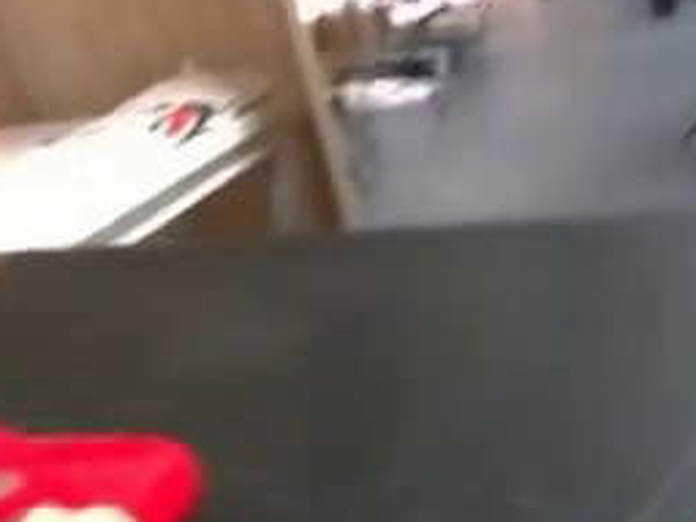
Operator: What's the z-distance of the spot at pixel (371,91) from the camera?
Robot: 495.0 centimeters
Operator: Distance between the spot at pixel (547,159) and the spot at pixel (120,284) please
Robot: 287.1 centimeters
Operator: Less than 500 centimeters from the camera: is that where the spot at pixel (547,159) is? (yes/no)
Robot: yes
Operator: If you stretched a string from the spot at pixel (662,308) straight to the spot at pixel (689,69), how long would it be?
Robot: 404.4 centimeters
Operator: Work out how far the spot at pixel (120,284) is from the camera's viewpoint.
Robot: 72.6 centimeters
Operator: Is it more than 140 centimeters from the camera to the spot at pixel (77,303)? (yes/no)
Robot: no
